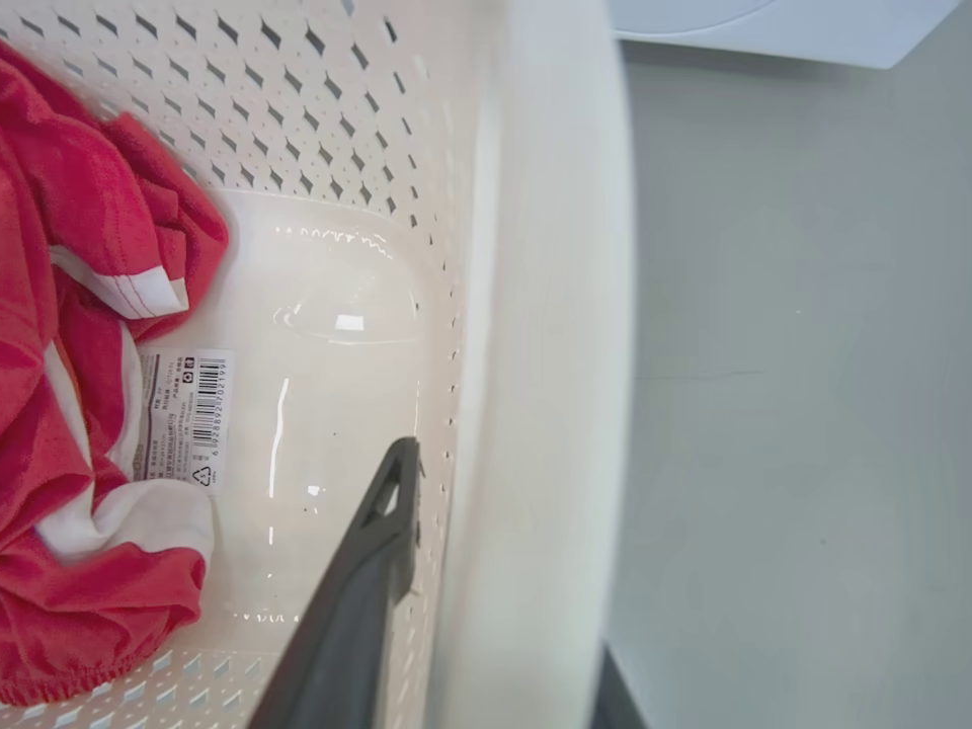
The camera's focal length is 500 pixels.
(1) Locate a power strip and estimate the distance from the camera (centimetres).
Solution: No power strip in view, so I can't say.
